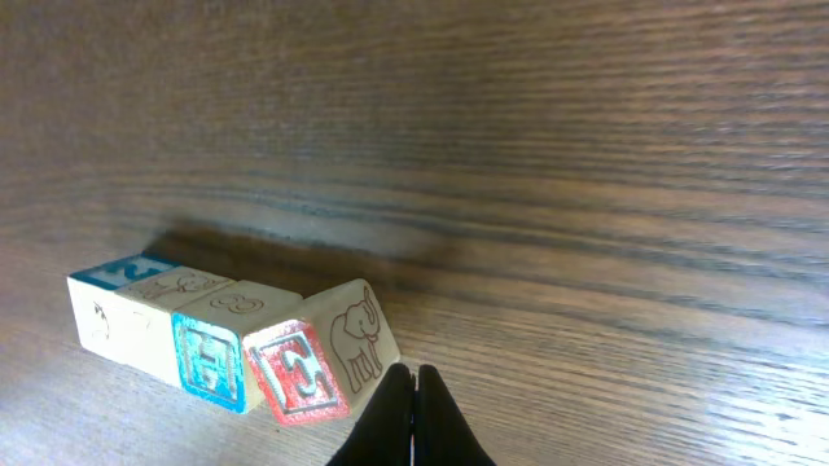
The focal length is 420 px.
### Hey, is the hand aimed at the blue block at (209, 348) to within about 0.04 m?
Nope

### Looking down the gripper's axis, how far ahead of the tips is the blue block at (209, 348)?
0.030 m

